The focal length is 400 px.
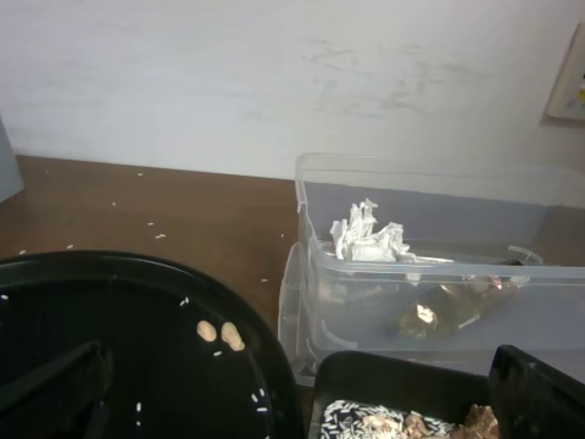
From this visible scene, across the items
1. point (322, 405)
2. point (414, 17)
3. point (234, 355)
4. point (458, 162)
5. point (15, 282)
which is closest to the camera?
point (322, 405)

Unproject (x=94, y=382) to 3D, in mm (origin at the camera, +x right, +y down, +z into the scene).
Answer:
(-44, 36, 88)

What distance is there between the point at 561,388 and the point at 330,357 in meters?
0.203

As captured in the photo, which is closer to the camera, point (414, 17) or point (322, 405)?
point (322, 405)

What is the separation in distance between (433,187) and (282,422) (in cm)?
29.8

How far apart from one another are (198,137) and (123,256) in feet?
0.889

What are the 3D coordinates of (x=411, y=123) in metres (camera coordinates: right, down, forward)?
(0.177, -0.142, 0.584)

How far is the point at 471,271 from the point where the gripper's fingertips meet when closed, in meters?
0.205

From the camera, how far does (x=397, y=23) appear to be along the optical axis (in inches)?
20.45

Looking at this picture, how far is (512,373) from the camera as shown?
0.277 ft

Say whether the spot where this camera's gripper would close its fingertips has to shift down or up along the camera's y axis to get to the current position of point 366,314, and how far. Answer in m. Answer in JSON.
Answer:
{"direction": "down", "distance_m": 0.036}

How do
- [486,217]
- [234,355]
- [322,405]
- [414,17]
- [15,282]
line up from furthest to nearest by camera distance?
[414,17] → [486,217] → [15,282] → [234,355] → [322,405]

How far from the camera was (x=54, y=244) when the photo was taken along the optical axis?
1.403 ft

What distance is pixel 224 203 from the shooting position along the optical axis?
1.777 feet

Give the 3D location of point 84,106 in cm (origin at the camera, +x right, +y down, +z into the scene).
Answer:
(-31.1, -16.9, 59.2)

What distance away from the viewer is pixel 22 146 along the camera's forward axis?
62.9 cm

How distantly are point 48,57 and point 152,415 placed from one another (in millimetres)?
532

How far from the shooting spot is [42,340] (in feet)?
1.009

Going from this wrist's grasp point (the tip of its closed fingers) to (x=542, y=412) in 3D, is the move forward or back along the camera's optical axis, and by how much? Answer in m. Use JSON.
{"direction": "back", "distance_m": 0.021}

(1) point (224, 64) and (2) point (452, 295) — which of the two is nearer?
(2) point (452, 295)

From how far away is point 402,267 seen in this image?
0.259m

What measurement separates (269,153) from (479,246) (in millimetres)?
326

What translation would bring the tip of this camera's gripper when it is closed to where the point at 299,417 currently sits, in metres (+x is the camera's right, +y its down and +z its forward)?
(0.003, 0.089, 0.152)

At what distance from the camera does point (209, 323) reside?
33.3 cm

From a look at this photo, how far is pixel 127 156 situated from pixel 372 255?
17.16 inches

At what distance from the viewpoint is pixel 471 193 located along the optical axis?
44.9 centimetres

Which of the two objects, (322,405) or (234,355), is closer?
(322,405)
